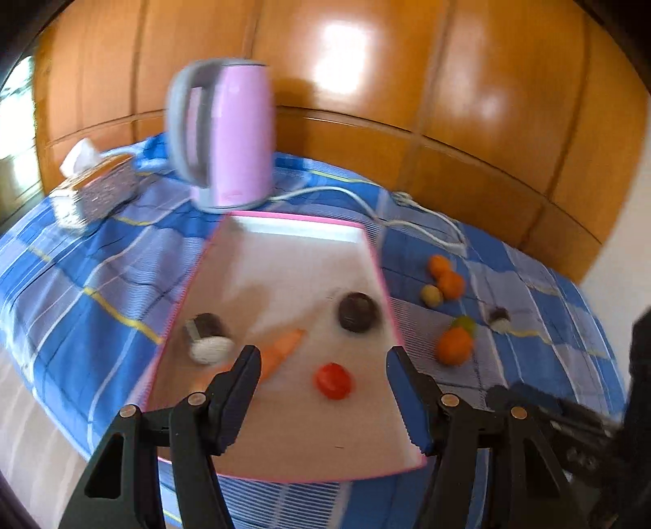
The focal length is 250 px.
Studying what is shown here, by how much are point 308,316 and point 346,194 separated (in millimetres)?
327

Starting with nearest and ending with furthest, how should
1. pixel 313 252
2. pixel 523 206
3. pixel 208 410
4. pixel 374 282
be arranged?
pixel 208 410 < pixel 374 282 < pixel 313 252 < pixel 523 206

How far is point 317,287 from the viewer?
0.273 meters

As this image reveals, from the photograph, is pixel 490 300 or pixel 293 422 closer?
pixel 293 422

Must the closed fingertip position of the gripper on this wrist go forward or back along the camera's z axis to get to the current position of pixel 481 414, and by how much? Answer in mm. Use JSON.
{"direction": "back", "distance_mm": 68}

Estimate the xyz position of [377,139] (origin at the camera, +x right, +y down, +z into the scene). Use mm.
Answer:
(115, -300, 455)

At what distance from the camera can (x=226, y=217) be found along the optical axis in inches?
12.06

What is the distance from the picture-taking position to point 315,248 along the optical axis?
1.061 ft

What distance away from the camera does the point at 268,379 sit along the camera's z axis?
185 mm

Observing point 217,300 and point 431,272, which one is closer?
point 217,300

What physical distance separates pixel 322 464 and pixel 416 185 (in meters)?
0.543

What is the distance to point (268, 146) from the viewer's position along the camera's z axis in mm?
344

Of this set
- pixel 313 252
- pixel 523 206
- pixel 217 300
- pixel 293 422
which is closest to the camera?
pixel 293 422

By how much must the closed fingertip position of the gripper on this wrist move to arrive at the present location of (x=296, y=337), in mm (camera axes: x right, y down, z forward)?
(-21, 9, 66)

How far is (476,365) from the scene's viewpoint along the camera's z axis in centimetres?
23.1

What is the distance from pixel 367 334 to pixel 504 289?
30.5 cm

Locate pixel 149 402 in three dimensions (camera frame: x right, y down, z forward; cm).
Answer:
(-11.6, 8.0, 12.3)

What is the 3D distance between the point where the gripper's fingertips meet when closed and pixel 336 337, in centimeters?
9.9

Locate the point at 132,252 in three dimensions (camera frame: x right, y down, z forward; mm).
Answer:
(-261, -41, 269)

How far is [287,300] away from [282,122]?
1.391 ft

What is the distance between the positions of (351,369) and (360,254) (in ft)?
0.538

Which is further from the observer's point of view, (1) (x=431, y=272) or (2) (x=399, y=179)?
(2) (x=399, y=179)

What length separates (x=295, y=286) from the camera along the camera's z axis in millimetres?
268

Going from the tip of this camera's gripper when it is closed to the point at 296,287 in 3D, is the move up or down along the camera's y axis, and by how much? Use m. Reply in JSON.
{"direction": "up", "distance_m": 0.029}

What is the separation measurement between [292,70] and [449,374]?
0.588 meters

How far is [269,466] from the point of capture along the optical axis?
134 millimetres

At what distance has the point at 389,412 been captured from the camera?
0.178 metres
